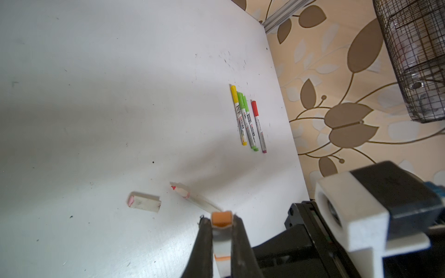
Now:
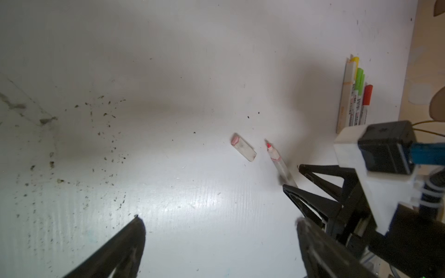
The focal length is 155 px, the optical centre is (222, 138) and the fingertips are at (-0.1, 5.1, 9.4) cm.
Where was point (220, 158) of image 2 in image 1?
[117, 225]
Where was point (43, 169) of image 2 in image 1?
out of view
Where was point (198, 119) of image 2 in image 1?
[73, 200]
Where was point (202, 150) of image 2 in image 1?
[89, 229]
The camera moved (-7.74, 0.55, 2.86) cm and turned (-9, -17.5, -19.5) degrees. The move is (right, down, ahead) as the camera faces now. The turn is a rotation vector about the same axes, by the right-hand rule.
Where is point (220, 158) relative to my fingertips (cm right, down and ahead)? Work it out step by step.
Match in image 1: (117, 225)
Lens distortion: small
Without the rotation = (117, 225) rotated by (9, 17.5, 19.5) degrees = (165, 161)
Disparity in x = 165 - 220 = -55 px
Pixels from centre = 165 - 222 = -57 px
Depth = (focal length * move right - pixels from centre * move ahead) / disparity = (155 * (-7.74) - (-57) * 2.86) / (-55) = (-1199.7 - (-163.02)) / (-55) = -1036.68 / (-55) = 18.8 cm
Right of the camera = (x - centre x) * depth / focal length = (220 - 222) * 18.8 / 155 = -0.2 cm
Down from the camera = (y - centre y) * depth / focal length = (158 - 138) * 18.8 / 155 = 2.4 cm
Offset = (right, down, depth) - fingertips = (-0.2, 2.4, 18.8) - (-0.1, 5.1, 9.4) = (-0.1, -2.7, 9.4) cm
If I closed now, would that point be between the fingertips? no
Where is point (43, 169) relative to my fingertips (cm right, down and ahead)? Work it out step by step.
Match in image 1: out of view, so can't triangulate
Depth: about 11.9 cm
Right of the camera: about -13.7 cm
Down from the camera: about 2.2 cm
Offset = (right, down, depth) - fingertips = (-13.7, 2.2, 11.9) - (-0.1, 5.1, 9.4) = (-13.6, -2.9, 2.5) cm
If I closed now, would that point be between the fingertips? no
